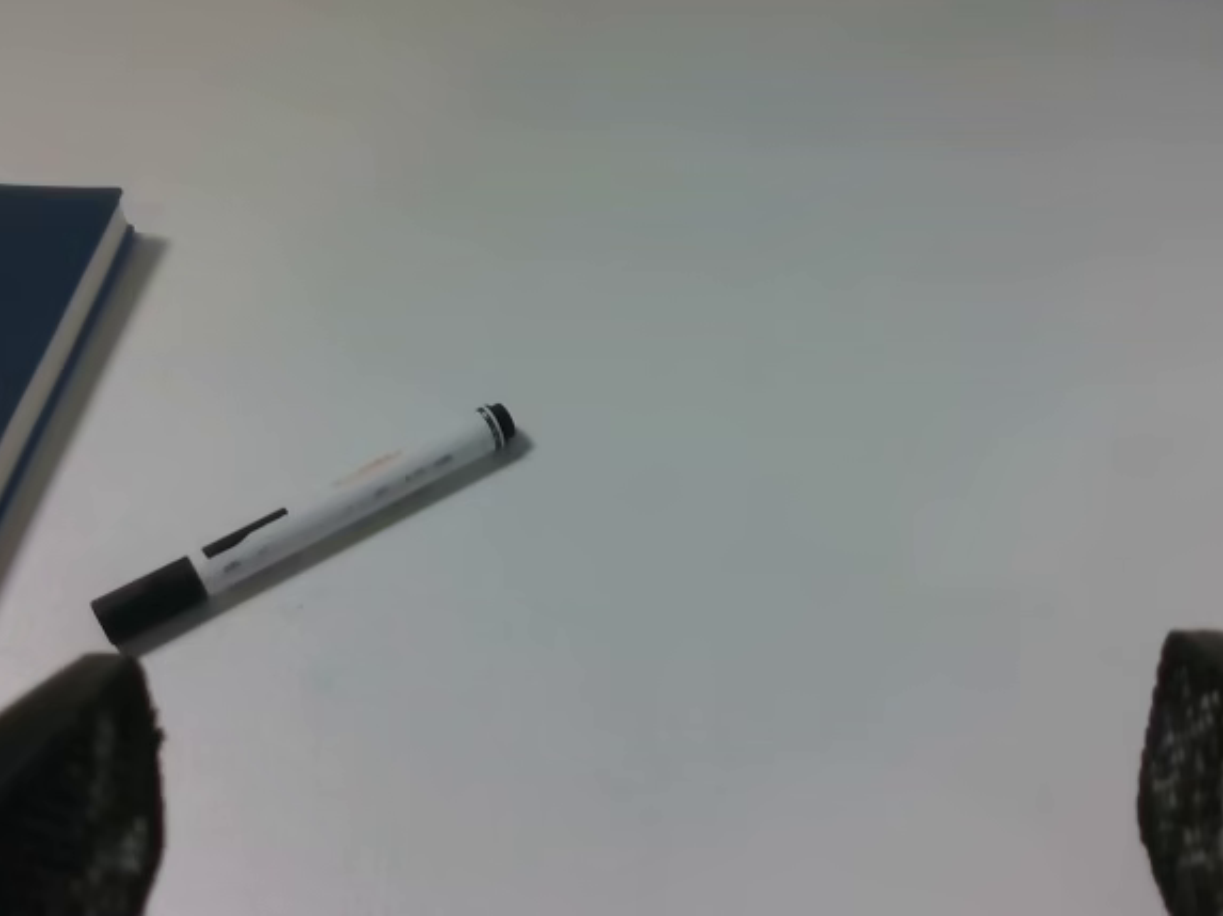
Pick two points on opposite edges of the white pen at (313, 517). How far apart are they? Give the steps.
Actual size ~ 14.2 cm
Opposite edges: (102, 624), (510, 419)
Apparent size = sqrt((510 - 102)**2 + (624 - 419)**2) = 457 px
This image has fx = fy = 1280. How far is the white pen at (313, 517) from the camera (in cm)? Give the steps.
Depth = focal length * actual size / apparent size = 1280 * 14.2 / 457 = 39.8 cm
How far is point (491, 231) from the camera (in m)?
0.517
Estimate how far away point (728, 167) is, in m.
0.543
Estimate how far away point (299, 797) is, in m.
0.364
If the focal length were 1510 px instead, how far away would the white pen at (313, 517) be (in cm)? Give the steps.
Depth = focal length * actual size / apparent size = 1510 * 14.2 / 457 = 46.9 cm
